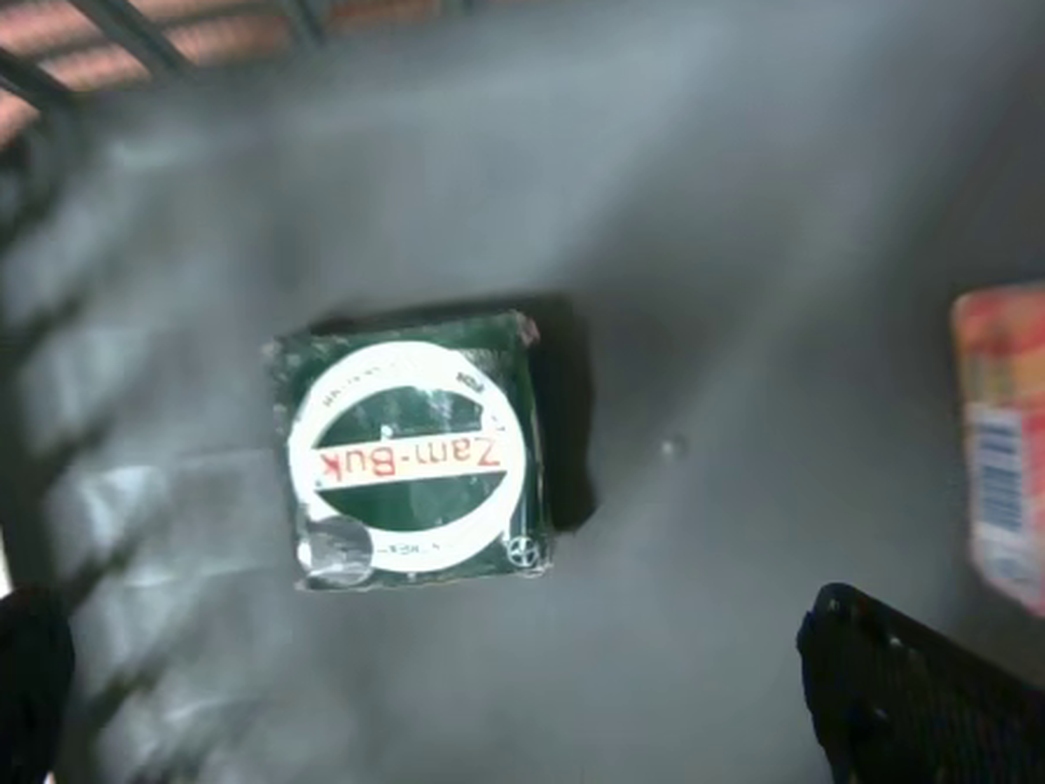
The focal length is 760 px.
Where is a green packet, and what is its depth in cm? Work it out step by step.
Pixel: (405, 408)
Edges: (400, 328), (422, 585)
Size in the image = sqrt((422 - 400)^2 + (585 - 328)^2) = 258 px
Physical size: about 6.1 cm
Distance from the camera = focal length * physical size / size in the image = 760 * 6.1 / 258 = 18.0 cm
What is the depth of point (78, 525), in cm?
21.5
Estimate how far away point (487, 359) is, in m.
0.175
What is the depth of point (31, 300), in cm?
20.7
